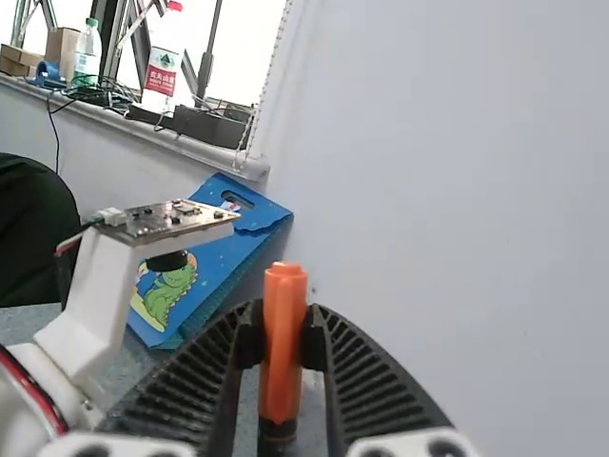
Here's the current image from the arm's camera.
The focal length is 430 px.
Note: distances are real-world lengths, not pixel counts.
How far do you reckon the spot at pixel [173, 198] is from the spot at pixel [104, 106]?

0.395 meters

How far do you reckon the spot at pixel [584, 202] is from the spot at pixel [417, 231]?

0.170 meters

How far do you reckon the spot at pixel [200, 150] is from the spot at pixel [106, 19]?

0.832 meters

